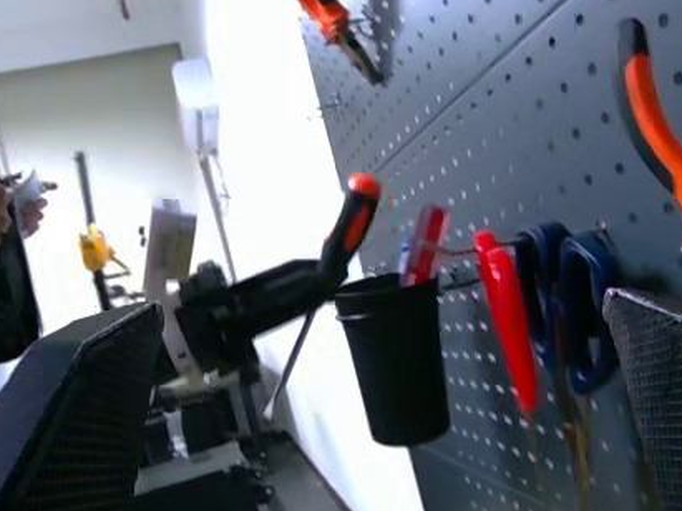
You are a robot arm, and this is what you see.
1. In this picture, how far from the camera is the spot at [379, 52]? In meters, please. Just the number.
0.559
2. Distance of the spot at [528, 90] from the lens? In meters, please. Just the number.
0.357
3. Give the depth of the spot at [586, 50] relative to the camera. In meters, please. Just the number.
0.304
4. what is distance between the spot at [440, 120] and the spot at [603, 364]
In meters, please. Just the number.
0.231
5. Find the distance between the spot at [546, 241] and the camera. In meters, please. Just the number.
0.317
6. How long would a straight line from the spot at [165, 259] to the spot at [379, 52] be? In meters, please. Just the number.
0.288
